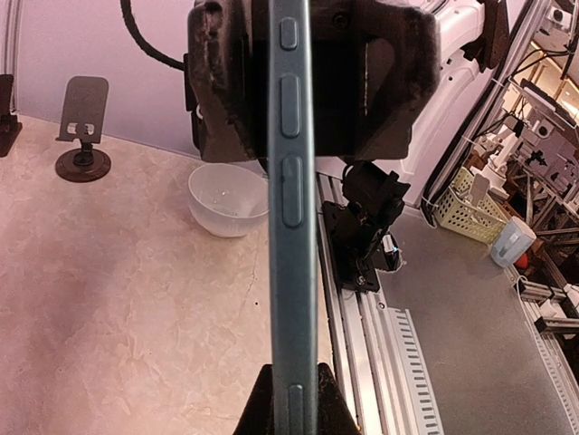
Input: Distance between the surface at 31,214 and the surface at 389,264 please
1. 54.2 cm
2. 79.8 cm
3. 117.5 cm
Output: 1
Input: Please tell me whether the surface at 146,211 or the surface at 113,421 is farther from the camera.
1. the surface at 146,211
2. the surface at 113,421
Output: 1
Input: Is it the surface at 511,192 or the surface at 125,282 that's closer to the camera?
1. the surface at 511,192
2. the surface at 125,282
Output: 2
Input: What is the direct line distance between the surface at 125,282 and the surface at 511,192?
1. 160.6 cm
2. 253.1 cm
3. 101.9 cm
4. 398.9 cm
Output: 4
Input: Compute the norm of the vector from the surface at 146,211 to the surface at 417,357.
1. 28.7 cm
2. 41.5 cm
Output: 2
